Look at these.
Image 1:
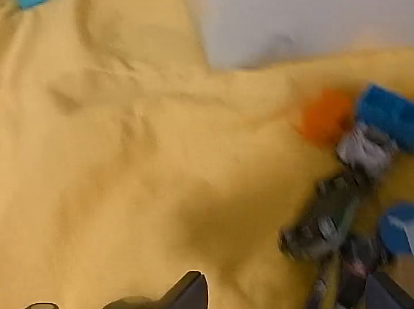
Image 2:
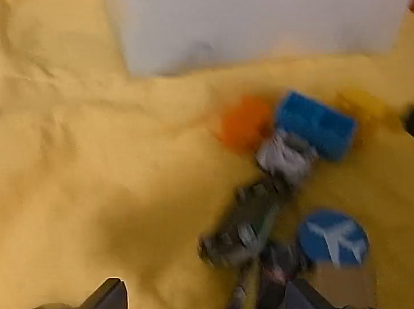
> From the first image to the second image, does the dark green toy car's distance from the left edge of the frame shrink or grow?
shrink
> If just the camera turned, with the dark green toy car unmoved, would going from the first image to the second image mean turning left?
no
